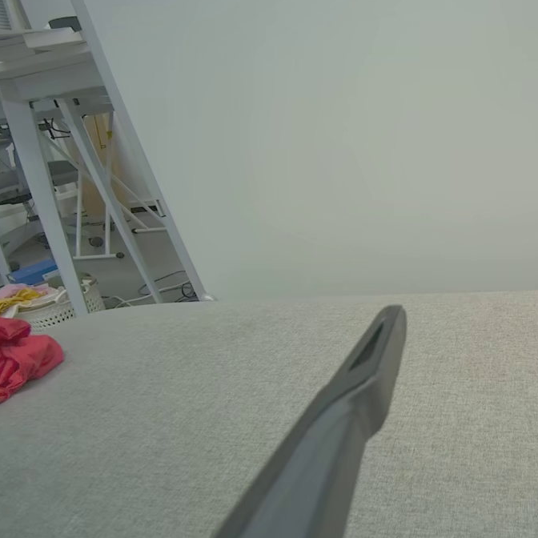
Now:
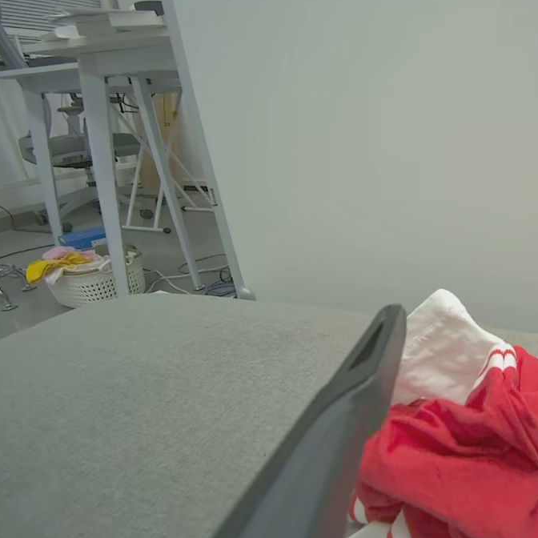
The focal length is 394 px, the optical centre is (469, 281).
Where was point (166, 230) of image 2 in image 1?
[120, 255]
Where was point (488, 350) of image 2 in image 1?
moved
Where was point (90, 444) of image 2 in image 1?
[72, 441]
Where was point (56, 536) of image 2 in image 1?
[52, 518]
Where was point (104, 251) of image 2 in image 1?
[58, 283]
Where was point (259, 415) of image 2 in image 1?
[231, 391]
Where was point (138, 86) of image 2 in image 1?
[66, 109]
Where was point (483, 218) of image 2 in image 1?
[429, 193]
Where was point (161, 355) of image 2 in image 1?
[129, 357]
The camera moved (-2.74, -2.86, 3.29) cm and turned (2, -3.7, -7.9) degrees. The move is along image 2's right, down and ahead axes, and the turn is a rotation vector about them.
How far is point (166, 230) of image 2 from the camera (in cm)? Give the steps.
In image 1: (120, 255)
Lens distortion: too large to triangulate
Estimated depth ~ 209.0 cm
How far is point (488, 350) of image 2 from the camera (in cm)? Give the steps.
In image 1: it moved, so can't triangulate
Estimated depth ~ 20.5 cm
